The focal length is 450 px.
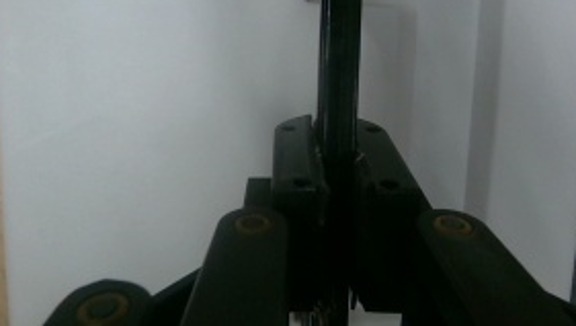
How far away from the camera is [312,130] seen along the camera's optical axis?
0.112m

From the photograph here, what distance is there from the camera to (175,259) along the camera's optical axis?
0.162m

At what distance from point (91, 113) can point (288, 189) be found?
95mm

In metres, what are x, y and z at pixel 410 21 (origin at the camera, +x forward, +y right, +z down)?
(0.155, 0.043, -0.050)

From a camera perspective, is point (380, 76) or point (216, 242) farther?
point (380, 76)

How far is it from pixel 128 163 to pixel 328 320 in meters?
0.093

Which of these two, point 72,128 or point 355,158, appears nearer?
point 355,158

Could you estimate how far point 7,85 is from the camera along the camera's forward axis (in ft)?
0.460

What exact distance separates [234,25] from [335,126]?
3.01 inches

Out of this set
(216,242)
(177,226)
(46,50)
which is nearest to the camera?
(216,242)

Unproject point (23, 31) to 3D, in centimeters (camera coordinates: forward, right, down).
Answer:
(13.7, -8.4, -4.2)

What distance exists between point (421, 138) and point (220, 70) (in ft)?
0.253

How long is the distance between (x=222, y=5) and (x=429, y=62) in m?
0.076

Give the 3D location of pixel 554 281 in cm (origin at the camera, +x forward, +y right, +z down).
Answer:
(18.5, 10.8, 4.8)

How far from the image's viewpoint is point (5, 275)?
157mm

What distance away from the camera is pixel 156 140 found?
0.151 meters

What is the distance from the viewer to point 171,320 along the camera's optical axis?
0.070m

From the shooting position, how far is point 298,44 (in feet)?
0.498

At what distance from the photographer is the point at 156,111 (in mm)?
149

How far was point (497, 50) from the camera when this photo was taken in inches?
6.36

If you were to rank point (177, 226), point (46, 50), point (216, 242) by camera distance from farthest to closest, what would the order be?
point (177, 226), point (46, 50), point (216, 242)

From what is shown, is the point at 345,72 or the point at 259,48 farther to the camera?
the point at 259,48

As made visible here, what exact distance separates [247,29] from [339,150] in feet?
0.253
